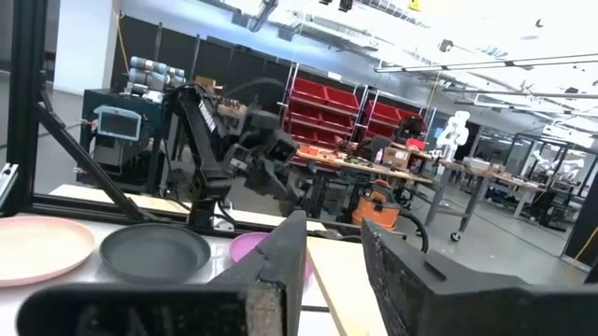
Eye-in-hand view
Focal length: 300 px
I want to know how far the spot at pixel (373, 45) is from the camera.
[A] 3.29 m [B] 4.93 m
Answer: [B] 4.93 m
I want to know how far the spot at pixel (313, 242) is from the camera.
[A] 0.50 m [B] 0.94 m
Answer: [A] 0.50 m
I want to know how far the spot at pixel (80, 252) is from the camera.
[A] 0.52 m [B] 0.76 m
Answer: [A] 0.52 m
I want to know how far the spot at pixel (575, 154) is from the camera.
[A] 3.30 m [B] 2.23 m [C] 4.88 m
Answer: [C] 4.88 m
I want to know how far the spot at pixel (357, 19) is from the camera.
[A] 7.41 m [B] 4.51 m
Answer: [B] 4.51 m
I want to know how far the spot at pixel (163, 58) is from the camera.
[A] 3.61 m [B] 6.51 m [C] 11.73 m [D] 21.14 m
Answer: [A] 3.61 m
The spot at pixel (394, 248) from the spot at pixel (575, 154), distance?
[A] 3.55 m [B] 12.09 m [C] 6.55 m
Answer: [C] 6.55 m
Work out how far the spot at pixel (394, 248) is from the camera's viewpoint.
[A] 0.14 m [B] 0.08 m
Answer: [B] 0.08 m
